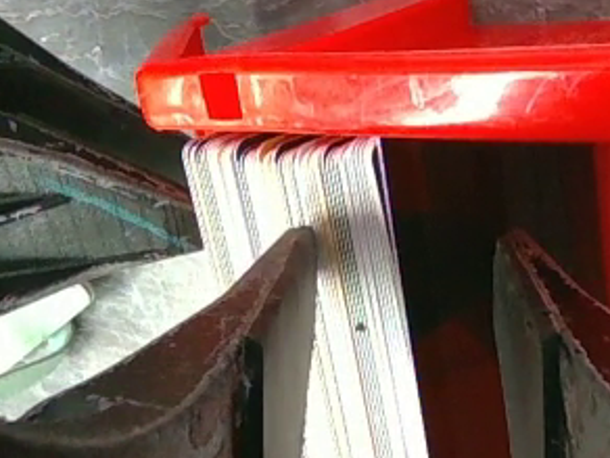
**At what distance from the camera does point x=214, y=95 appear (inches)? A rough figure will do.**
Approximately 5 inches.

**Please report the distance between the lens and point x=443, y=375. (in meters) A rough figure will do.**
About 0.15 meters.

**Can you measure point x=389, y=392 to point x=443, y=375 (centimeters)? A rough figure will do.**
They're about 1 centimeter apart.

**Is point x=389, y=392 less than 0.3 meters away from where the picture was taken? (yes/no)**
Yes

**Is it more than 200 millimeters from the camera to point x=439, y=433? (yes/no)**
No

